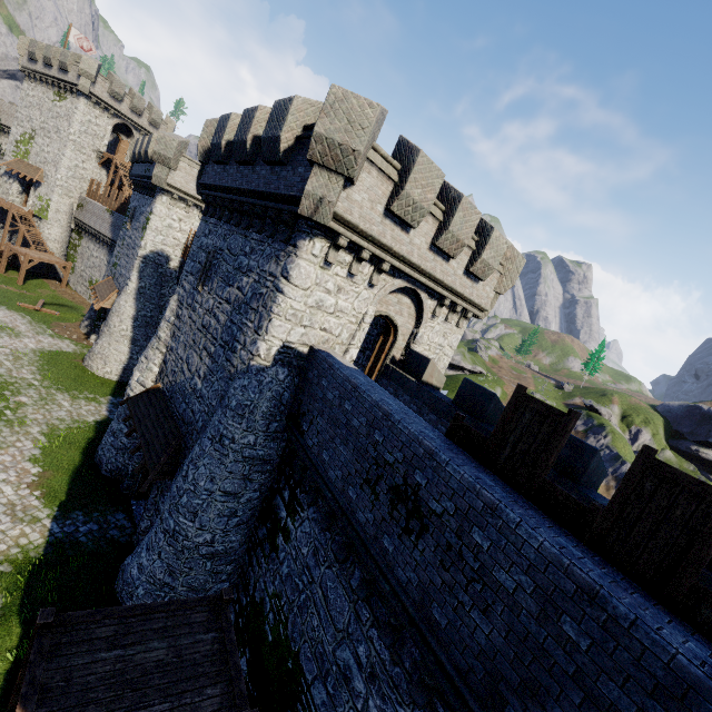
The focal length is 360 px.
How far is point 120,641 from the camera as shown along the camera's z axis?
7883 mm

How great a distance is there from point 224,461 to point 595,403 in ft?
218

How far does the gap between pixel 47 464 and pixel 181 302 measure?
31.2 feet

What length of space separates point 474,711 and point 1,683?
11452mm

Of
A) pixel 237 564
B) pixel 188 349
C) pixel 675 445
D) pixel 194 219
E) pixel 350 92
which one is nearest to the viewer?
pixel 350 92

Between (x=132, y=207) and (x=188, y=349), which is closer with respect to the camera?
(x=188, y=349)

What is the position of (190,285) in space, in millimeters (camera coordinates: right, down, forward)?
(-7498, -3206, 16156)

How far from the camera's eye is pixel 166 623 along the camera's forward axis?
28.3 ft

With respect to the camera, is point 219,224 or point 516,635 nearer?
point 516,635

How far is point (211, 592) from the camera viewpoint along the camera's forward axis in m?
11.7

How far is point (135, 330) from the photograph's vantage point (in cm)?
2591

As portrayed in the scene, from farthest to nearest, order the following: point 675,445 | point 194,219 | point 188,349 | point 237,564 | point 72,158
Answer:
point 675,445 > point 72,158 > point 194,219 > point 188,349 > point 237,564

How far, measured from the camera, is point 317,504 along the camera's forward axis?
9977 millimetres

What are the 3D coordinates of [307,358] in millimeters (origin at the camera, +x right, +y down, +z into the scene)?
(-1579, 91, 11617)

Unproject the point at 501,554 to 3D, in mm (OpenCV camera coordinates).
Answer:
(2128, 2911, 5219)

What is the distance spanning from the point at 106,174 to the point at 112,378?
3110 centimetres

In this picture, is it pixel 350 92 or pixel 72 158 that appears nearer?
pixel 350 92

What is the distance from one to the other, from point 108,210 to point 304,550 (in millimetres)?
41713

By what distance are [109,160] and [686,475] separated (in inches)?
2188

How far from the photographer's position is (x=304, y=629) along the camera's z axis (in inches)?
357

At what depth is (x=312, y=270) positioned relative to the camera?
1066 centimetres

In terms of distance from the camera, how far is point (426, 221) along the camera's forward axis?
12.1 m

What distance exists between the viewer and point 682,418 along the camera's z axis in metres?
62.3
